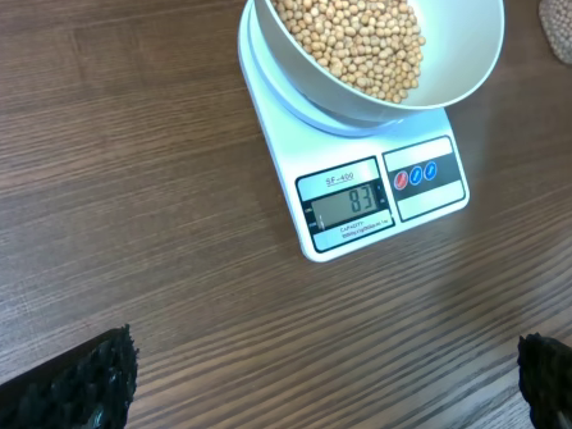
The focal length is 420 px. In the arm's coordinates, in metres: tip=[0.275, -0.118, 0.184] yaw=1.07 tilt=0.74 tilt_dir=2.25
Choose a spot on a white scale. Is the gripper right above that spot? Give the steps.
White scale: pixel (375, 185)
Where the gripper would land: (239, 316)
Gap right in the image ~ 0.092 m
Gap up in the image ~ 0.095 m
Image right, in the arm's axes = (cos(yaw), sin(yaw)) = (cos(1.07), sin(1.07)) = (0.480, 0.877)
Image up, in the arm's axes = (-sin(yaw), cos(yaw)) = (-0.877, 0.480)
Move = gap right * image right + gap up * image up = 0.092 * (0.480, 0.877) + 0.095 * (-0.877, 0.480) = (-0.039, 0.126) m
Goal = tip + move = (0.275, -0.118) + (-0.039, 0.126) = (0.236, 0.008) m
Distance to move = sqrt((-0.039)**2 + 0.126**2) = 0.132 m
Lined up (within 0.02 m)? 0.132 >= 0.02, so no
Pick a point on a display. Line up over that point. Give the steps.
Display: pixel (352, 204)
Where the gripper would land: (239, 316)
Gap right in the image ~ 0.073 m
Gap up in the image ~ 0.079 m
Image right, in the arm's axes = (cos(yaw), sin(yaw)) = (cos(1.07), sin(1.07)) = (0.480, 0.877)
Image up, in the arm's axes = (-sin(yaw), cos(yaw)) = (-0.877, 0.480)
Move = gap right * image right + gap up * image up = 0.073 * (0.480, 0.877) + 0.079 * (-0.877, 0.480) = (-0.034, 0.102) m
Goal = tip + move = (0.275, -0.118) + (-0.034, 0.102) = (0.241, -0.016) m
Distance to move = sqrt((-0.034)**2 + 0.102**2) = 0.108 m
Lined up before moving (within 0.02 m)? 0.108 >= 0.02, so no
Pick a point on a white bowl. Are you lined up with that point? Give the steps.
White bowl: pixel (457, 3)
Where the gripper would land: (239, 316)
Gap right in the image ~ 0.134 m
Gap up in the image ~ 0.222 m
Image right, in the arm's axes = (cos(yaw), sin(yaw)) = (cos(1.07), sin(1.07)) = (0.480, 0.877)
Image up, in the arm's axes = (-sin(yaw), cos(yaw)) = (-0.877, 0.480)
Move = gap right * image right + gap up * image up = 0.134 * (0.480, 0.877) + 0.222 * (-0.877, 0.480) = (-0.130, 0.224) m
Goal = tip + move = (0.275, -0.118) + (-0.130, 0.224) = (0.145, 0.106) m
Distance to move = sqrt((-0.130)**2 + 0.224**2) = 0.259 m
Lined up (within 0.02 m)? 0.259 >= 0.02, so no
